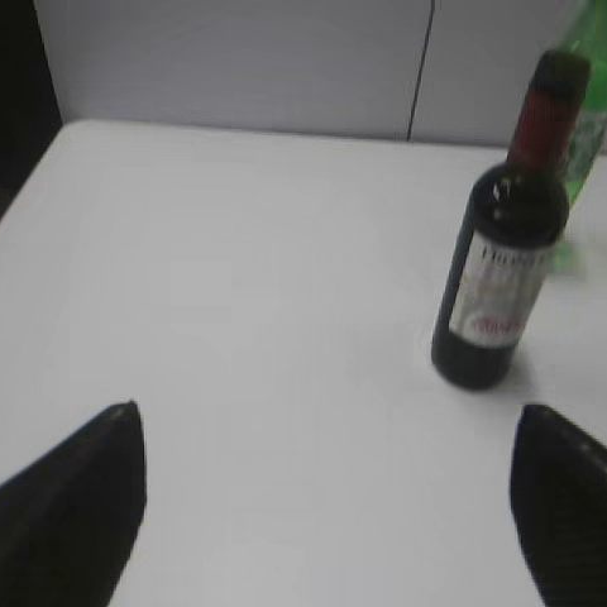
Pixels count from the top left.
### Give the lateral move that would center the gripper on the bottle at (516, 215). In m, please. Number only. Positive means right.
0.11

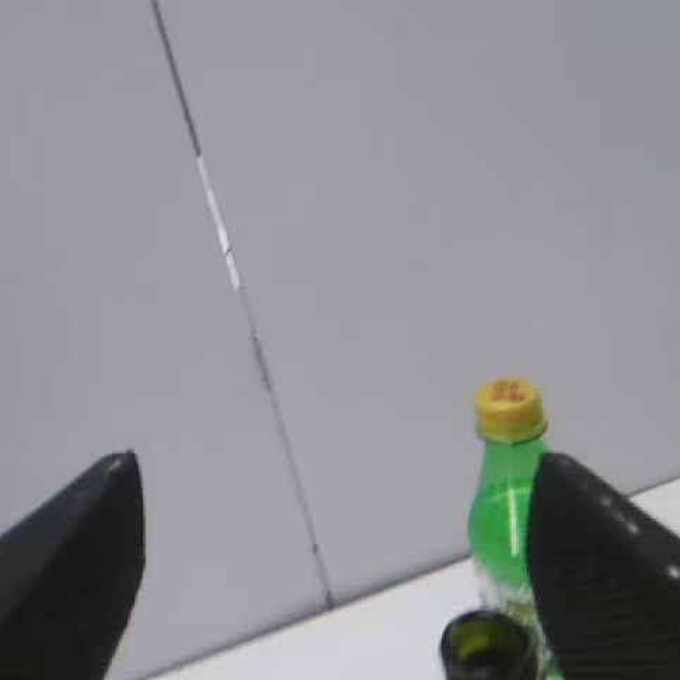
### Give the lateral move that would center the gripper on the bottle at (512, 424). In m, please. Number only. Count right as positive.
0.08

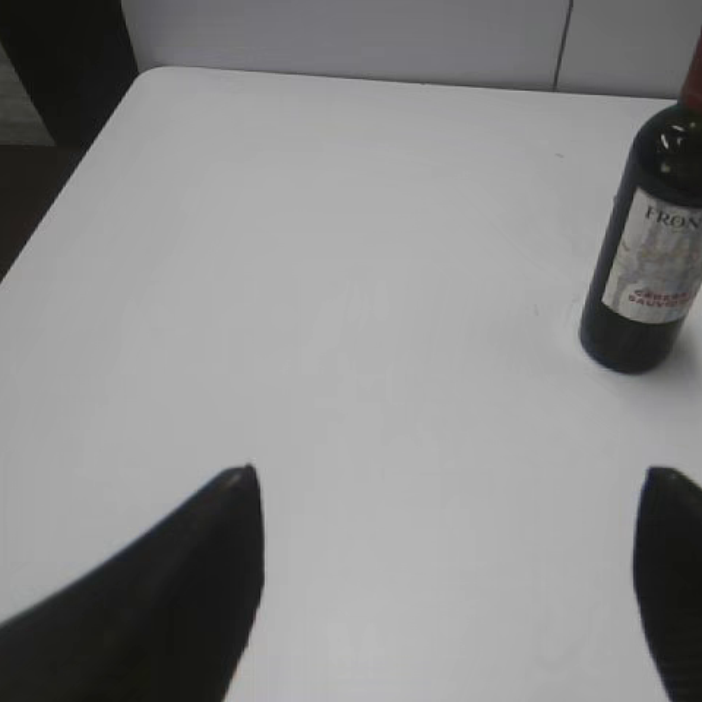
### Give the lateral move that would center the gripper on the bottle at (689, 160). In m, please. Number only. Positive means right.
0.12

